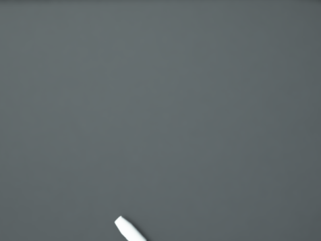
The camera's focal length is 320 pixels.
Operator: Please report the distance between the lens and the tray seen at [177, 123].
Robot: 18.9cm
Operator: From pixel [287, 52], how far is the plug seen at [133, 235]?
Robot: 13.9cm
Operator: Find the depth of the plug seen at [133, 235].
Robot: 18.8cm
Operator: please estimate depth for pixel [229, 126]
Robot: 18.8cm
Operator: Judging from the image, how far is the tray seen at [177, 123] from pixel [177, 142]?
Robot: 1.2cm
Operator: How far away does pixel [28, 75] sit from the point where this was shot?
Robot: 19.1cm
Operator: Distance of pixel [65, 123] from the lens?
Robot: 19.2cm
